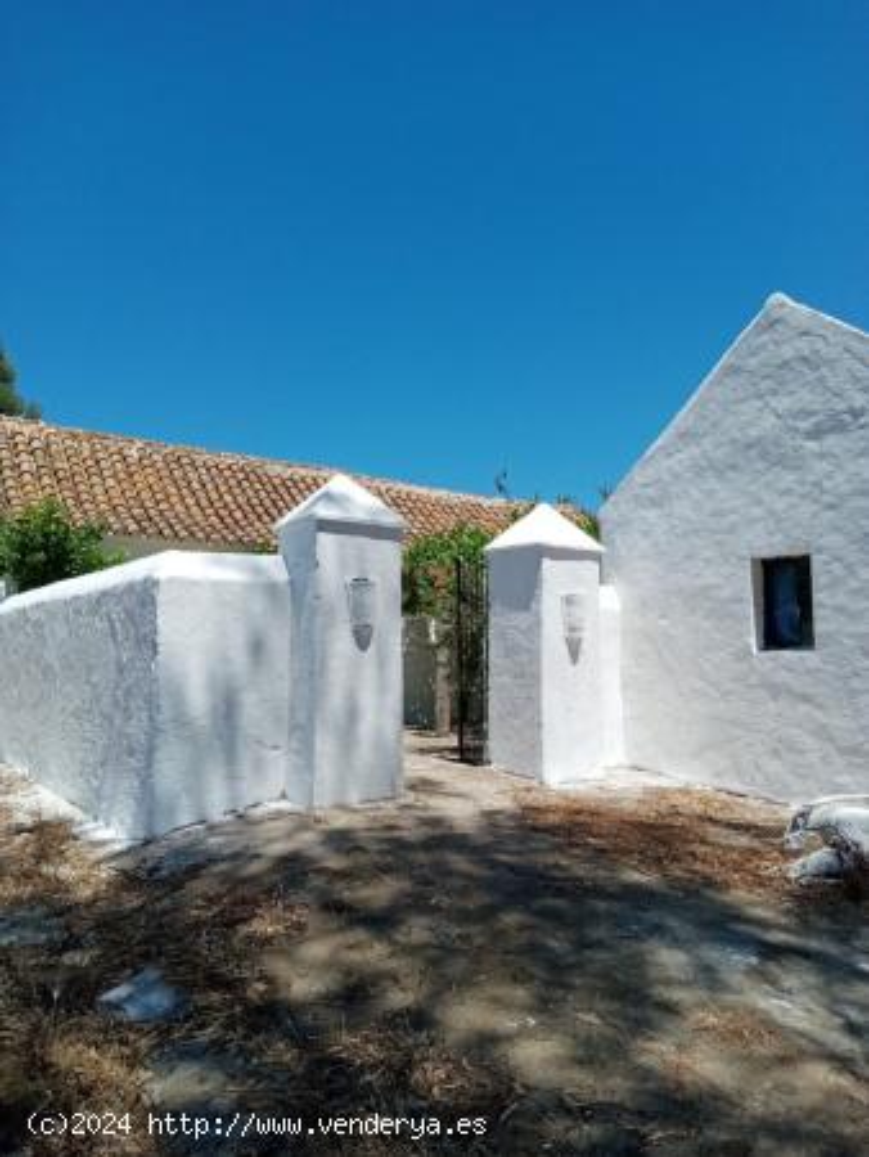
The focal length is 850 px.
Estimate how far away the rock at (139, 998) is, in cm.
358.4
